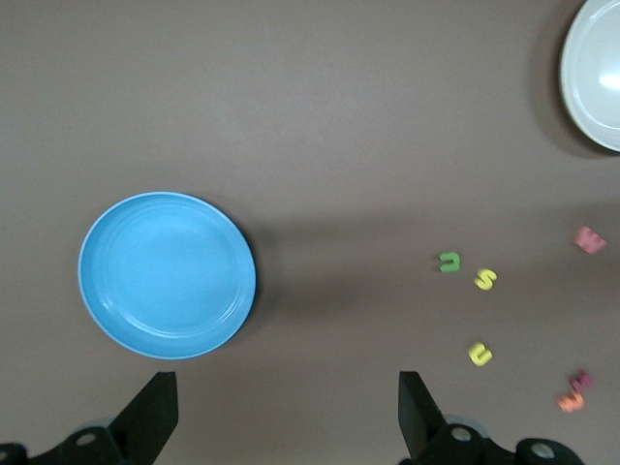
Hey, how wide's the blue plate? Tell me briefly. About 197mm across.
